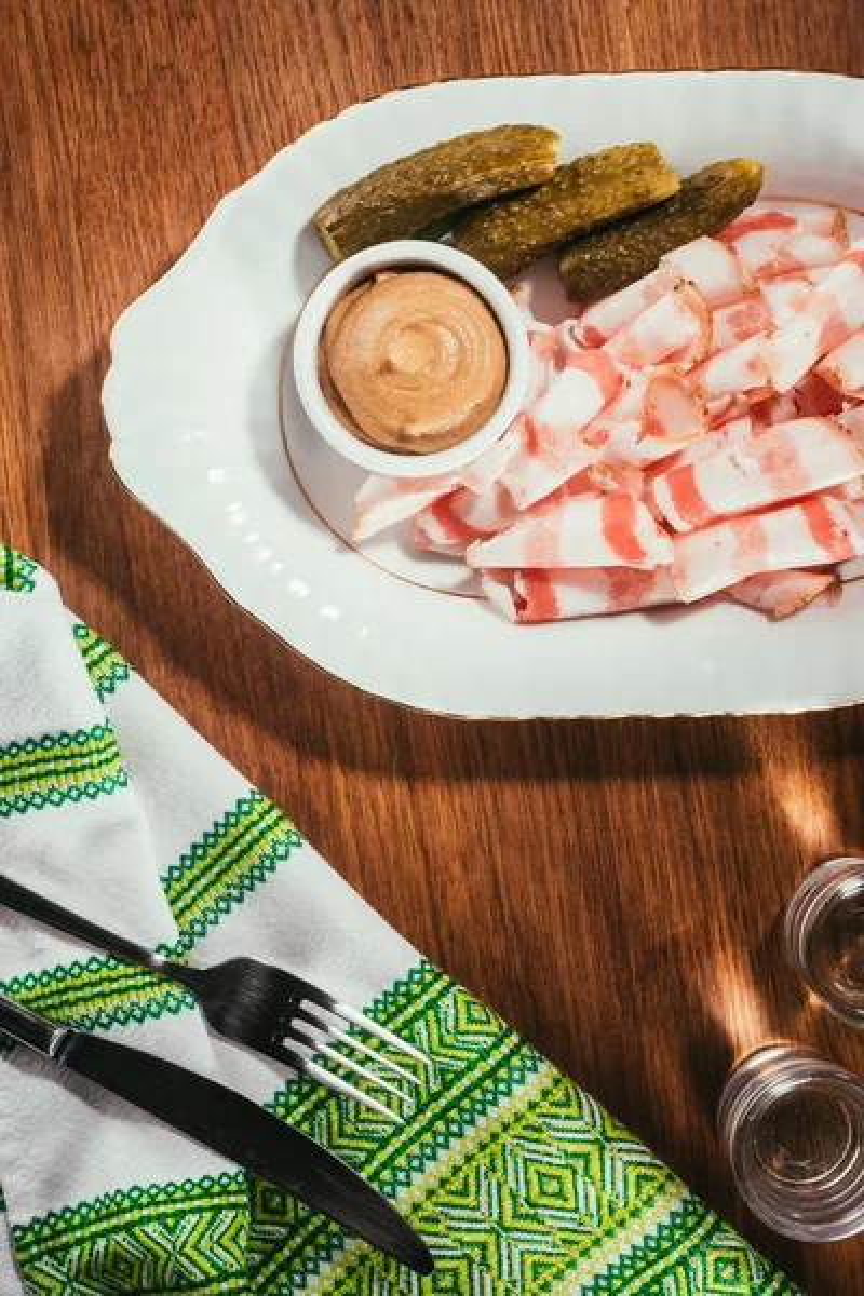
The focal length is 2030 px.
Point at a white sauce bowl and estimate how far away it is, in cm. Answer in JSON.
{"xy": [396, 262], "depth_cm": 62.5}
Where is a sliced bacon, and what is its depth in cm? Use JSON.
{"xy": [579, 538], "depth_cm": 63.8}
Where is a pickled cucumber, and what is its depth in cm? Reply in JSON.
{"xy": [435, 186], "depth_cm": 62.4}
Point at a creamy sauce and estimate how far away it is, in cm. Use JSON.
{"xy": [413, 361], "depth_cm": 61.5}
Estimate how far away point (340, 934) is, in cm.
63.9
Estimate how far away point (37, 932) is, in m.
0.627
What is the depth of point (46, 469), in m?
0.650
